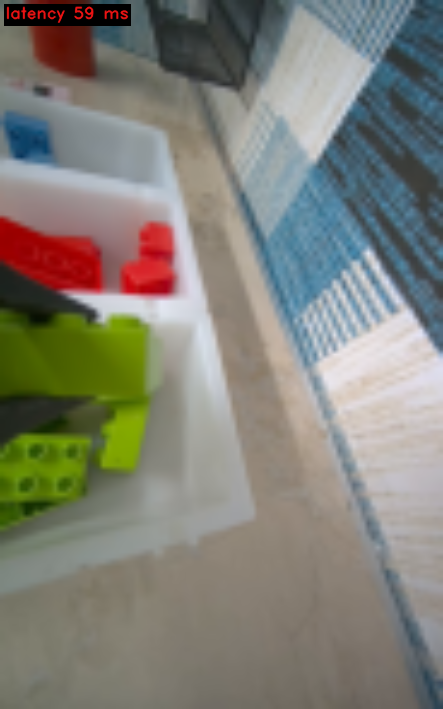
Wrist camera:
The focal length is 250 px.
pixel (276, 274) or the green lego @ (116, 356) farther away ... pixel (276, 274)
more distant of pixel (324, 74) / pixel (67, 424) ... pixel (324, 74)
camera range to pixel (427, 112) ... 193 millimetres
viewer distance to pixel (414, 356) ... 202 millimetres
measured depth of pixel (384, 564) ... 218 millimetres
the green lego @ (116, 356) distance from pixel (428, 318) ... 216 millimetres
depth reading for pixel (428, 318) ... 193 millimetres
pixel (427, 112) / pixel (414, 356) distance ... 189 millimetres
